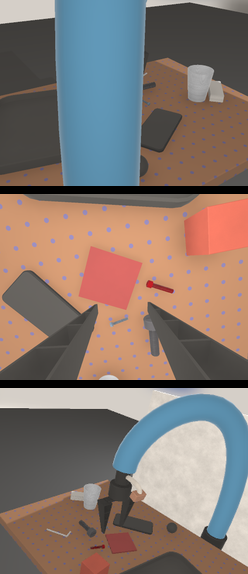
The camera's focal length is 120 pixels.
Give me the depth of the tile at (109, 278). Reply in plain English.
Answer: Close to 19.7 cm.
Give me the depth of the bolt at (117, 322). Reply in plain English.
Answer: Close to 21.5 cm.
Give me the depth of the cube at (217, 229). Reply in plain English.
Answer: Close to 14.0 cm.
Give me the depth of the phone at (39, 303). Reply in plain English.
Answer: Close to 20.1 cm.
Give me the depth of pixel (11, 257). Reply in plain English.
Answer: Close to 19.1 cm.
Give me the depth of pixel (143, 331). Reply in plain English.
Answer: Close to 22.8 cm.
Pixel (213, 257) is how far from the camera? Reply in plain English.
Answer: About 19.9 cm from the camera.
